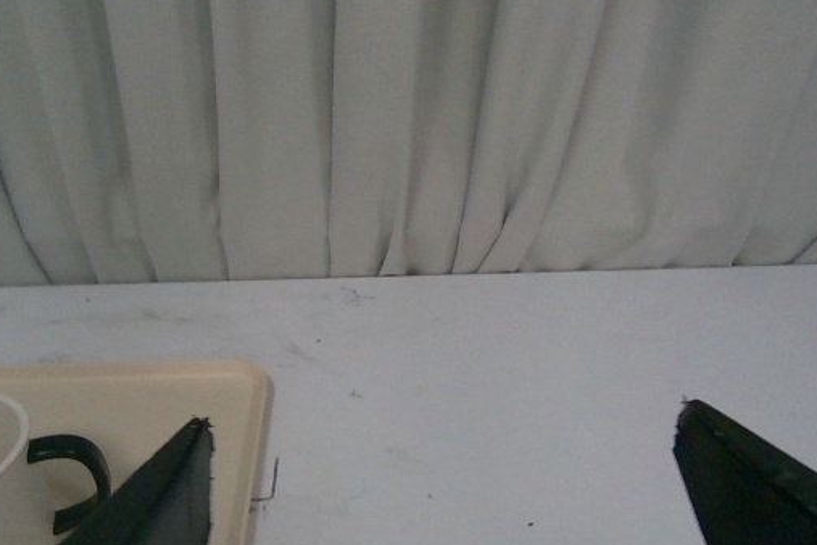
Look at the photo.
Distance from the claw tips to the plate near x=226, y=416 is estimated at 40 centimeters.
